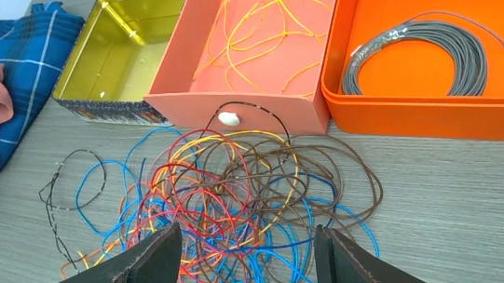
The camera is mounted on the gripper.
1. What's the camera's distance to the orange bin at pixel x=405, y=81?
A: 6.3 in
B: 58.6 in
C: 27.9 in
D: 13.3 in
D
2. How far does the orange bin at pixel x=405, y=81 sit to either side of the jaws?
A: 5.6 in right
B: 5.6 in left
A
